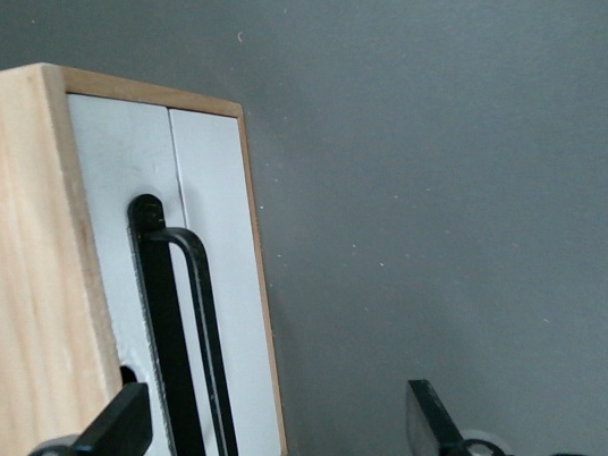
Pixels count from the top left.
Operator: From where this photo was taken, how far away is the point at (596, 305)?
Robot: About 33.7 centimetres from the camera.
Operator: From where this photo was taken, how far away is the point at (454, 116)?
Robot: About 34.5 centimetres from the camera.
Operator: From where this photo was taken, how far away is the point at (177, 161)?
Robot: About 29.2 centimetres from the camera.
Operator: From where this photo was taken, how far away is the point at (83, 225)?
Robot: About 21.1 centimetres from the camera.
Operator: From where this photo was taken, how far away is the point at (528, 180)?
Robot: About 33.7 centimetres from the camera.
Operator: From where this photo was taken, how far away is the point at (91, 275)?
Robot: About 21.3 centimetres from the camera.
